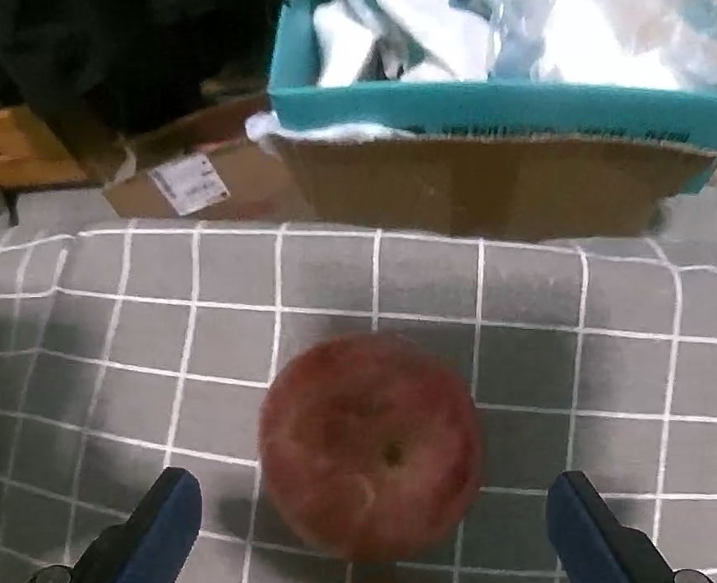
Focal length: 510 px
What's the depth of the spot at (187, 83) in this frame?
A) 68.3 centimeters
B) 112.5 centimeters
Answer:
A)
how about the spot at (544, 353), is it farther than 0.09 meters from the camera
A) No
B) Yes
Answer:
B)
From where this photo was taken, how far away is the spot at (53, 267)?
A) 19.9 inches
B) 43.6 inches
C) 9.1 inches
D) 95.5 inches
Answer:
C)
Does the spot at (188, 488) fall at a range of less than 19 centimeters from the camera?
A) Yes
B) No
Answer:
A)
